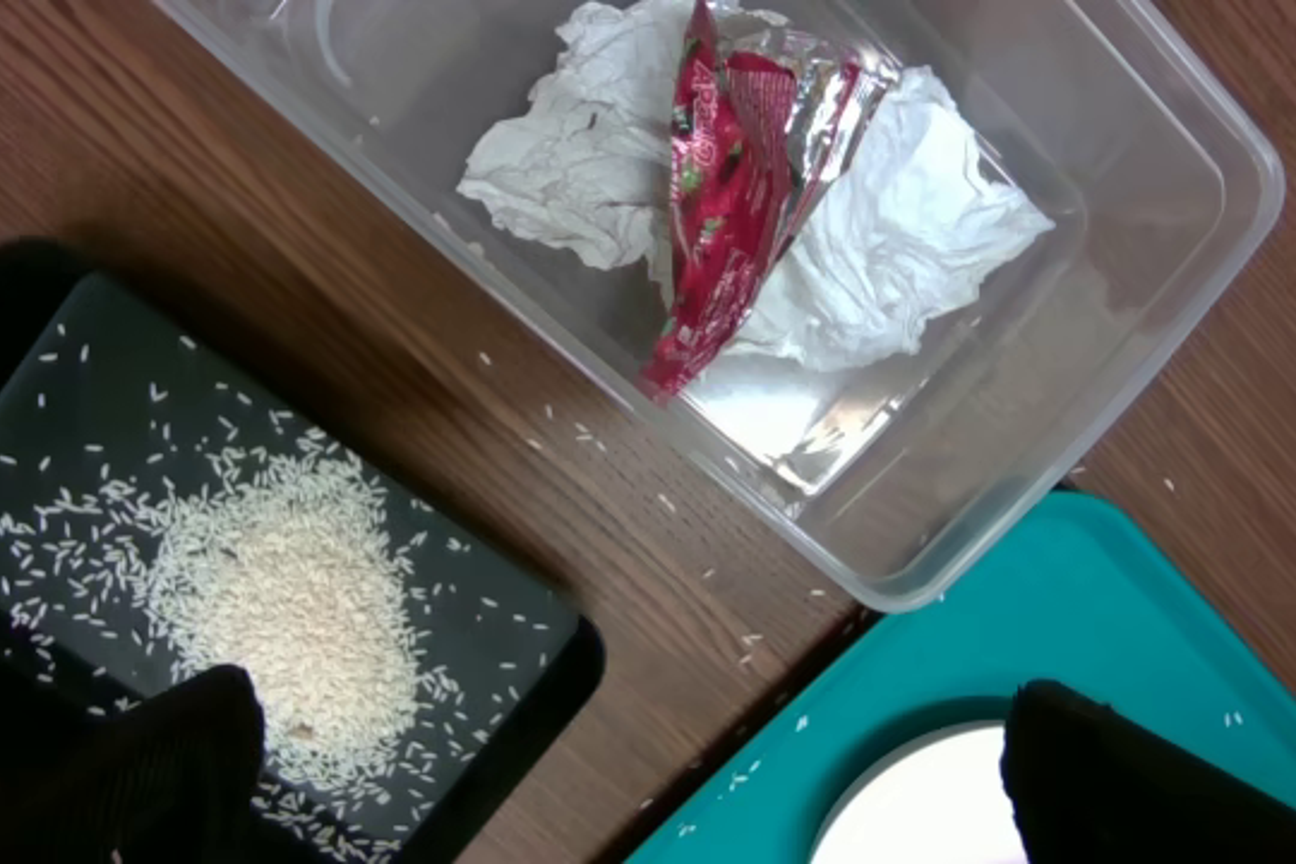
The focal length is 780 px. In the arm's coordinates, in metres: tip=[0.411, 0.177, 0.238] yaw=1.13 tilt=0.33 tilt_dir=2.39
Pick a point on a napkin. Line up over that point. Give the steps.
Napkin: pixel (874, 217)
Where the gripper would land: (575, 430)
Offset right in the image ≈ 0.114 m
Offset up in the image ≈ 0.088 m
Image right, in the arm's axes = (cos(yaw), sin(yaw)) = (cos(1.13), sin(1.13)) = (0.427, 0.904)
Image up, in the arm's axes = (-sin(yaw), cos(yaw)) = (-0.904, 0.427)
Move = offset right * image right + offset up * image up = 0.114 * (0.427, 0.904) + 0.088 * (-0.904, 0.427) = (-0.031, 0.141) m
Target = tip + move = (0.411, 0.177) + (-0.031, 0.141) = (0.380, 0.318) m
Distance to move = sqrt((-0.031)^2 + 0.141^2) = 0.144 m
Lined up already (within 0.02 m)? 0.144 >= 0.02, so no
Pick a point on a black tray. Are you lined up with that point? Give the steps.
Black tray: pixel (10, 361)
Where the gripper would land: (575, 430)
Offset right in the image ≈ -0.225 m
Offset up in the image ≈ 0.029 m
Image right, in the arm's axes = (cos(yaw), sin(yaw)) = (cos(1.13), sin(1.13)) = (0.427, 0.904)
Image up, in the arm's axes = (-sin(yaw), cos(yaw)) = (-0.904, 0.427)
Move = offset right * image right + offset up * image up = -0.225 * (0.427, 0.904) + 0.029 * (-0.904, 0.427) = (-0.122, -0.191) m
Target = tip + move = (0.411, 0.177) + (-0.122, -0.191) = (0.289, -0.014) m
Distance to move = sqrt((-0.122)^2 + (-0.191)^2) = 0.227 m
Lined up (within 0.02 m)? 0.227 >= 0.02, so no
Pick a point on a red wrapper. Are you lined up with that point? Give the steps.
Red wrapper: pixel (733, 166)
Where the gripper would land: (575, 430)
Offset right in the image ≈ 0.053 m
Offset up in the image ≈ 0.101 m
Image right, in the arm's axes = (cos(yaw), sin(yaw)) = (cos(1.13), sin(1.13)) = (0.427, 0.904)
Image up, in the arm's axes = (-sin(yaw), cos(yaw)) = (-0.904, 0.427)
Move = offset right * image right + offset up * image up = 0.053 * (0.427, 0.904) + 0.101 * (-0.904, 0.427) = (-0.069, 0.091) m
Target = tip + move = (0.411, 0.177) + (-0.069, 0.091) = (0.342, 0.268) m
Distance to move = sqrt((-0.069)^2 + 0.091^2) = 0.114 m
Lined up (within 0.02 m)? 0.114 >= 0.02, so no
